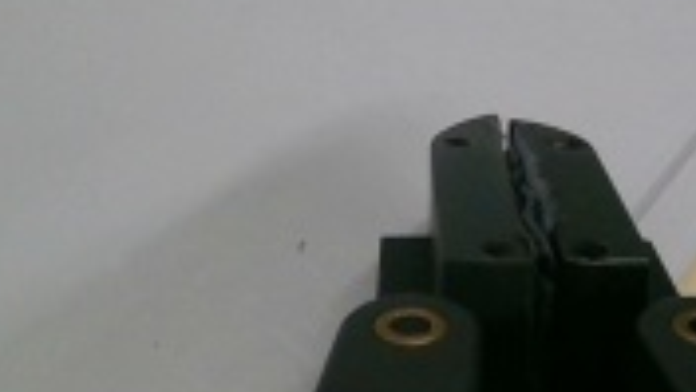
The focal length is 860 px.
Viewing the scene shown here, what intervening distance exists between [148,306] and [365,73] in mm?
44

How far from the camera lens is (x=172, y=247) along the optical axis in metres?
0.104

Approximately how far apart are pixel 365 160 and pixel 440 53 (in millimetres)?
22

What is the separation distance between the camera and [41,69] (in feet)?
0.363

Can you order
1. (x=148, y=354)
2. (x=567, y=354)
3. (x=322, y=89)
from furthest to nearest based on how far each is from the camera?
(x=322, y=89) → (x=148, y=354) → (x=567, y=354)

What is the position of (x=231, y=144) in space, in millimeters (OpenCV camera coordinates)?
(-15, -7, 112)

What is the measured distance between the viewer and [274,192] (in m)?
0.110

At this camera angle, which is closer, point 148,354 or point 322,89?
point 148,354

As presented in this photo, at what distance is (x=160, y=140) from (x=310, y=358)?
0.033 meters

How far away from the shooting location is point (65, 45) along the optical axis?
11.3cm

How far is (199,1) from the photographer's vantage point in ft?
0.394

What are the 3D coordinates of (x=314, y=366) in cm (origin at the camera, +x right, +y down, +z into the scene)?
(-0.4, 2.0, 10.2)

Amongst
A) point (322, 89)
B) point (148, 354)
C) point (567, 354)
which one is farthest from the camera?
point (322, 89)

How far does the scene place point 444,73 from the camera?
0.123 m

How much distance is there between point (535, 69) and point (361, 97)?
0.028 m

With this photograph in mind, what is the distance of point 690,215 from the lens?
0.385 ft

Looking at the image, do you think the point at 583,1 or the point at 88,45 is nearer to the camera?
the point at 88,45

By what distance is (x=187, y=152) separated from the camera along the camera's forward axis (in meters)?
0.110

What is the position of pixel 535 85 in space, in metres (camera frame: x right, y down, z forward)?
(0.028, -0.016, 0.125)

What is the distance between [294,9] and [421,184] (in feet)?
0.103

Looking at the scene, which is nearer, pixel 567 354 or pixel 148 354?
pixel 567 354

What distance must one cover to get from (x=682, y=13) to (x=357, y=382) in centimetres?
10.1

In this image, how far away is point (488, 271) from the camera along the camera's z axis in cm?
7.3
